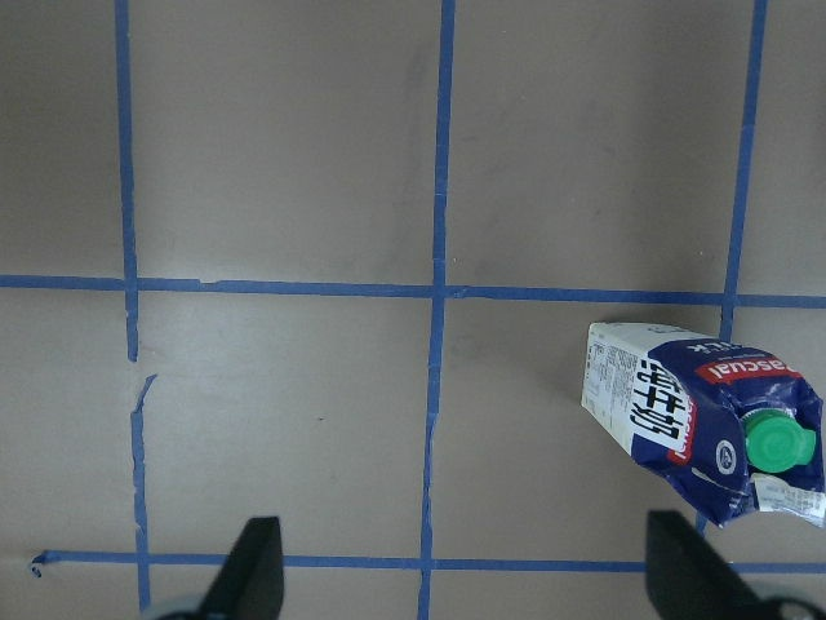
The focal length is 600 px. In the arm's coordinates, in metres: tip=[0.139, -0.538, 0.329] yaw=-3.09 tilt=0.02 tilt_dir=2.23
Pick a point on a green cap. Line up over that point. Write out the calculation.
Green cap: at (778, 444)
Where the gripper would land: (428, 338)
Error right in the picture ≈ 0.176 m
Error up in the picture ≈ -0.030 m
Picture right, in the arm's axes = (cos(yaw), sin(yaw)) = (cos(-3.09), sin(-3.09)) = (-0.999, -0.052)
Picture up, in the arm's axes = (-sin(yaw), cos(yaw)) = (0.052, -0.999)
Move = error right · picture right + error up · picture up = 0.176 · (-0.999, -0.052) + (-0.030) · (0.052, -0.999) = (-0.177, 0.021) m
New position = tip + move = (0.139, -0.538) + (-0.177, 0.021) = (-0.038, -0.517) m
Distance to move = √((-0.177)² + 0.021²) = 0.178 m
Lined up before the move (within 0.02 m)? 0.178 ≥ 0.02, so no
